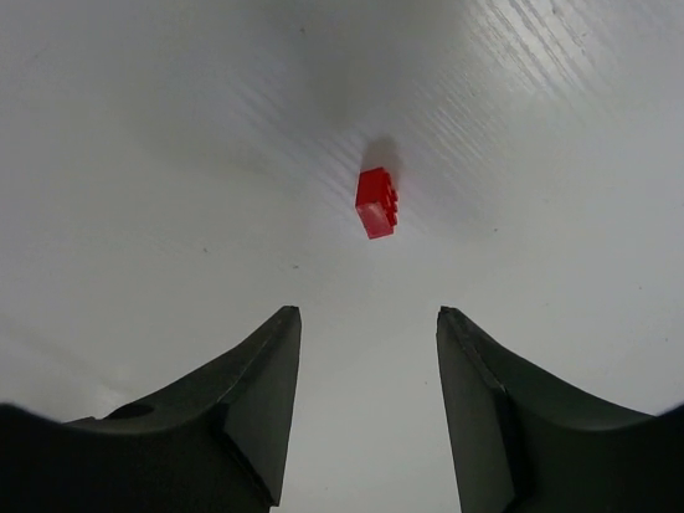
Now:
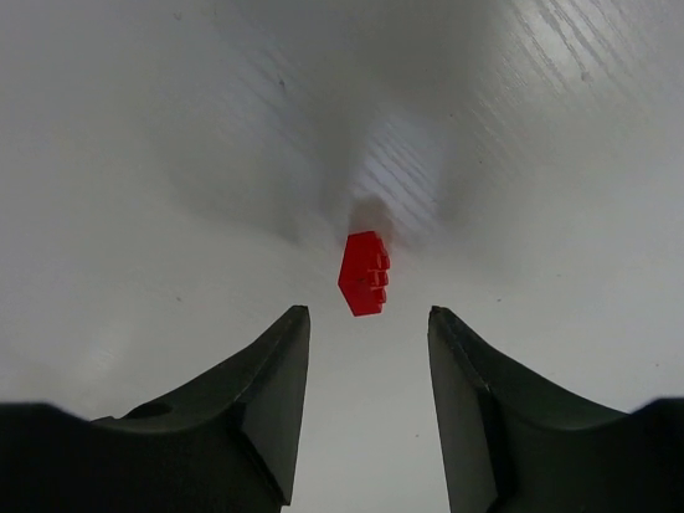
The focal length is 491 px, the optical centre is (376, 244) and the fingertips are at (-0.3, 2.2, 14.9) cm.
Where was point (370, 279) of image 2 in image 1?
[383, 204]
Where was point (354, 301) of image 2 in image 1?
[369, 223]
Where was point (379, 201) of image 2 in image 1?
[389, 139]
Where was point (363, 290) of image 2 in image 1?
[377, 213]
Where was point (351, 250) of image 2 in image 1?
[364, 183]
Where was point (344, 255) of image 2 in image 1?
[359, 187]
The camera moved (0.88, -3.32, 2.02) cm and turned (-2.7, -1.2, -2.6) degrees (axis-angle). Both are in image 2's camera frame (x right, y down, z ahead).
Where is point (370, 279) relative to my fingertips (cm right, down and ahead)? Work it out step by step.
Match in image 1: (383, 204)
Lens distortion: small
Without the rotation = (383, 204) rotated by (2.7, 1.2, 2.6) degrees = (396, 181)
Disparity in y = 181 − 279 = -98 px
Pixels from centre = 181 − 244 = -63 px
Depth = (focal length × move down − pixels from centre × move ahead) / disparity = (491 × (-3.32) − (-63) × 2.02) / (-98) = (-1630.12 − (-127.26)) / (-98) = -1502.86 / (-98) = 15.3 cm
Right of the camera = (x − centre x) × depth / focal length = (370 − 376) × 15.3 / 491 = -0.2 cm
Down from the camera = (y − centre y) × depth / focal length = (279 − 244) × 15.3 / 491 = 1.1 cm
From the fingertips = (right, down, depth) − fingertips = (-0.2, 1.1, 15.3) − (-0.3, 2.2, 14.9) = (0.1, -1.1, 0.4) cm
If I closed now, would that point be between the fingertips? maybe
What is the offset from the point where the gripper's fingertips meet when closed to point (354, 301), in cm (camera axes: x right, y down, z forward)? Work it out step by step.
Match in image 1: (369, 223)
Lens distortion: small
Without the rotation = (369, 223) rotated by (2.7, 1.2, 2.6) degrees = (381, 200)
Disparity in y = 200 − 301 = -101 px
Pixels from centre = 200 − 244 = -44 px
Depth = (focal length × move down − pixels from centre × move ahead) / disparity = (491 × (-3.32) − (-44) × 2.02) / (-101) = (-1630.12 − (-88.88)) / (-101) = -1541.24 / (-101) = 15.3 cm
Right of the camera = (x − centre x) × depth / focal length = (354 − 376) × 15.3 / 491 = -0.7 cm
Down from the camera = (y − centre y) × depth / focal length = (301 − 244) × 15.3 / 491 = 1.8 cm
From the fingertips = (right, down, depth) − fingertips = (-0.7, 1.8, 15.3) − (-0.3, 2.2, 14.9) = (-0.4, -0.4, 0.4) cm
If I closed now, would that point be between the fingertips? maybe
